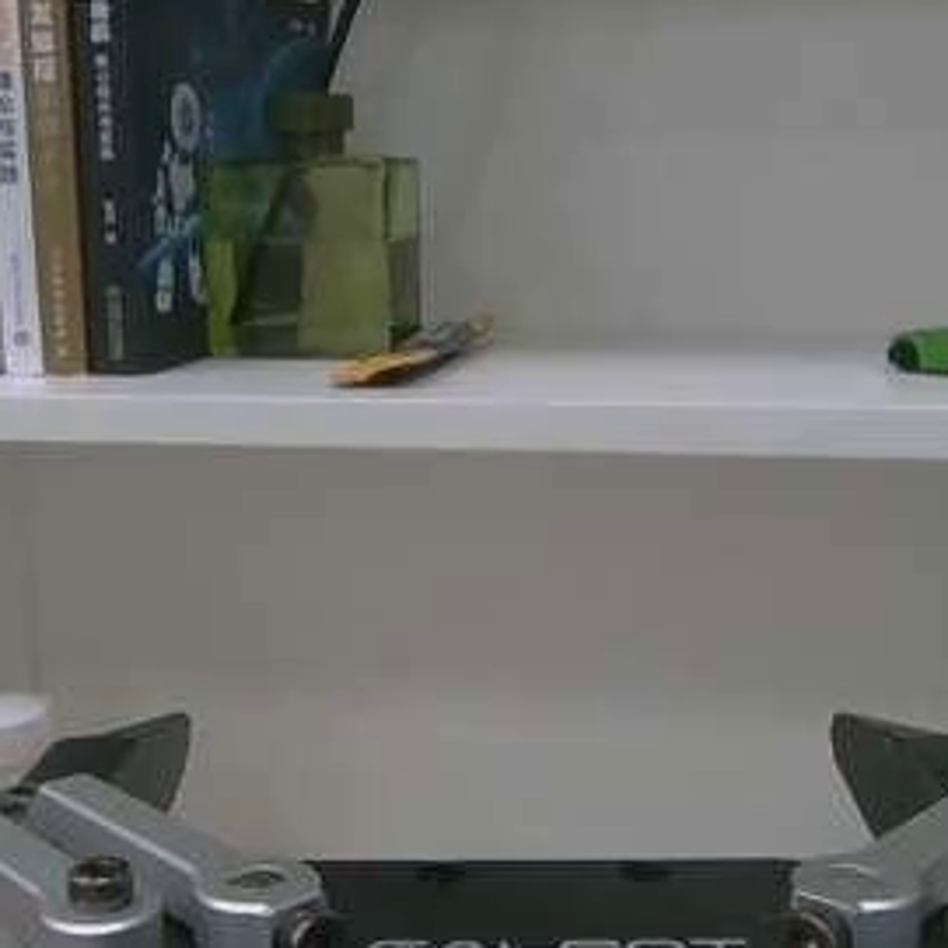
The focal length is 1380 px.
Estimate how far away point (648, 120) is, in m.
0.693
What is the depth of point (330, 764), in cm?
79.2
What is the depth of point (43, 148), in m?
0.563
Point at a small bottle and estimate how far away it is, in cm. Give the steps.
Position in the image: (309, 229)
Edges: (204, 223), (418, 223)
Size in the image = 418 − 204 = 214 px
Physical size ≈ 9.6 cm
Depth = focal length × physical size / size in the image = 1380 × 9.6 / 214 = 61.9 cm
